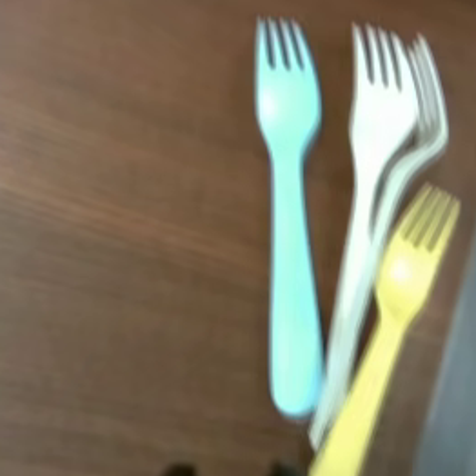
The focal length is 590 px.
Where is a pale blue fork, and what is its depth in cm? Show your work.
Pixel: (287, 106)
Opposite edges: (288, 20), (291, 416)
Size in the image = √((291 − 288)² + (416 − 20)²) = 396 px
Physical size ≈ 16.0 cm
Depth = focal length × physical size / size in the image = 590 × 16.0 / 396 = 23.8 cm
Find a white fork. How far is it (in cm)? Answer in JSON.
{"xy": [386, 111], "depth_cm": 23.3}
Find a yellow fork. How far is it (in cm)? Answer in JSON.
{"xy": [422, 237], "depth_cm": 25.0}
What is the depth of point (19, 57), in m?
0.216
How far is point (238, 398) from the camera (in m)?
0.235
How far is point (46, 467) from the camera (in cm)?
21.7
